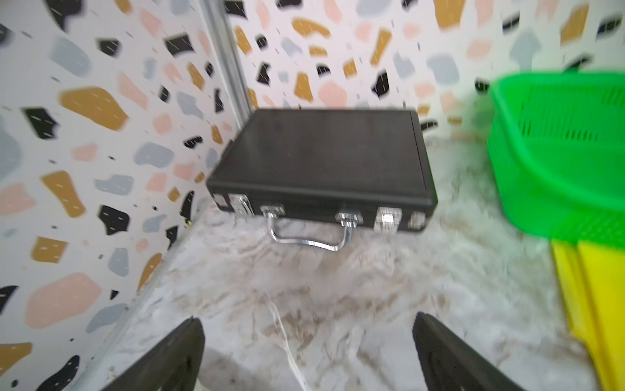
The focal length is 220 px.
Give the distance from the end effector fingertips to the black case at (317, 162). I'd put it at 9.0 inches.
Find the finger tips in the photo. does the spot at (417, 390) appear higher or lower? In the photo, the spot at (417, 390) appears lower than the finger tips.
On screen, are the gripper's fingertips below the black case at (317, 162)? Yes.
